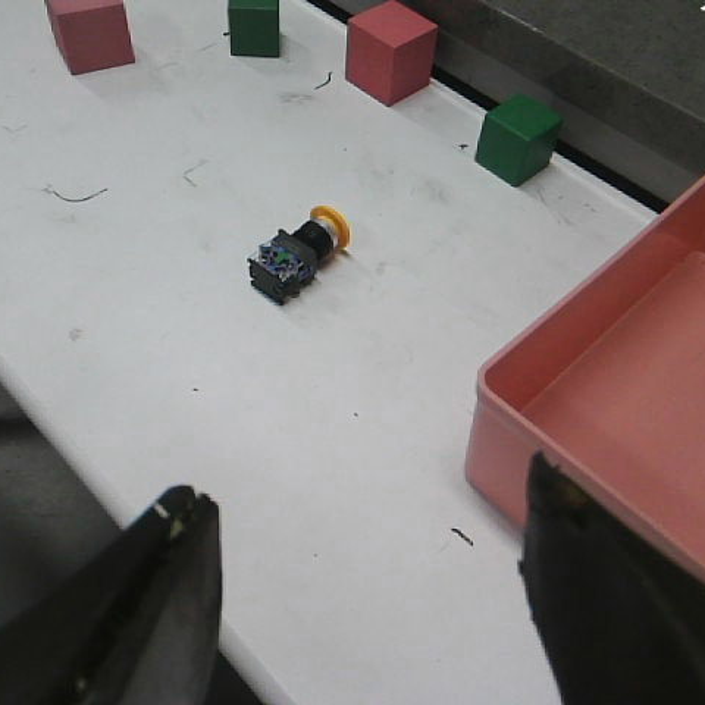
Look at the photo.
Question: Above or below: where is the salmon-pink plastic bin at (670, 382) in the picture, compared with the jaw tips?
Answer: The salmon-pink plastic bin at (670, 382) appears above the jaw tips in the picture.

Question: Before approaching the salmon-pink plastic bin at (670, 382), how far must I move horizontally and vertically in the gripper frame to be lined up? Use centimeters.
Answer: It's 21.3 centimeters right and 13.6 centimeters down.

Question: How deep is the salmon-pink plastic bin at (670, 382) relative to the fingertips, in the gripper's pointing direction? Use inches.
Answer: Something like 14.3 inches.

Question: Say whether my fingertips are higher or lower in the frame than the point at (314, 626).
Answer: In the frame, the fingertips appear higher than the point at (314, 626).

